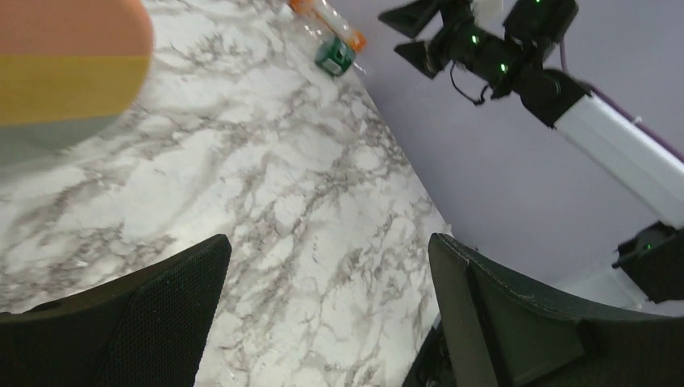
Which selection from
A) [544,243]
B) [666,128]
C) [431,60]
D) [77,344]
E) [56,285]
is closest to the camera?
[77,344]

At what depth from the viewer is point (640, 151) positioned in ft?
1.298

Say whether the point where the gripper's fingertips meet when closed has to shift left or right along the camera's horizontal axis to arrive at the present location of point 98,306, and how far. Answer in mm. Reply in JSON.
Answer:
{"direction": "left", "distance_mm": 45}

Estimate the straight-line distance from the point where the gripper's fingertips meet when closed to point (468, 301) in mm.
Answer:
64

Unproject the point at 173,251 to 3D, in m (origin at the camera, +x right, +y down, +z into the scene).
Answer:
(-0.194, 0.060, 0.394)

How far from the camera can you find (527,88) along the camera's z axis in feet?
1.453

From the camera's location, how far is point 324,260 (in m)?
0.541

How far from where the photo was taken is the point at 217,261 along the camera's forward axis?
5.34 inches

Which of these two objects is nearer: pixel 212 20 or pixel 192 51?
pixel 192 51

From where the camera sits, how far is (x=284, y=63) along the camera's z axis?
25.45 inches

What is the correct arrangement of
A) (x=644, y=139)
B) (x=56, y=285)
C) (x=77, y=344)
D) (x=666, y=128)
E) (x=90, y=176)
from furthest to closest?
(x=666, y=128), (x=644, y=139), (x=90, y=176), (x=56, y=285), (x=77, y=344)

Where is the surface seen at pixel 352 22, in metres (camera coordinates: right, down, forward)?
(0.016, -0.407, 0.809)

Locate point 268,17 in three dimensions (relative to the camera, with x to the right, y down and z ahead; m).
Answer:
(-0.146, -0.343, 0.660)

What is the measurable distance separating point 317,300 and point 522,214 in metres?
0.537

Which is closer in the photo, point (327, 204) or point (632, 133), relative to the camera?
point (632, 133)

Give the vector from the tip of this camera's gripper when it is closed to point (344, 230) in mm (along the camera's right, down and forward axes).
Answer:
(5, 37, 445)

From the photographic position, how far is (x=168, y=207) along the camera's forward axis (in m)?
0.409

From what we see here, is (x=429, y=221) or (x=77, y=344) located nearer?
(x=77, y=344)

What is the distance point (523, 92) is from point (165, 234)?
47.2cm

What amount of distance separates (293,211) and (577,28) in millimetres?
591

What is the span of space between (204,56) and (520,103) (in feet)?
1.948

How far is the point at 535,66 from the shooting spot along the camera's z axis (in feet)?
1.437

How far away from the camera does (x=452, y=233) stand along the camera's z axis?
0.850 m

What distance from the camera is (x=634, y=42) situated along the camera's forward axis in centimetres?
58.1

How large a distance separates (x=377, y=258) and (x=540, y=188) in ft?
1.315

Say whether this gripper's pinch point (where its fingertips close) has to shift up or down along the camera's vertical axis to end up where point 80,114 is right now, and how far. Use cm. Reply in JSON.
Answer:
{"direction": "up", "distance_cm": 8.6}

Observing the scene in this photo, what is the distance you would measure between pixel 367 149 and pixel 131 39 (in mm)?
525
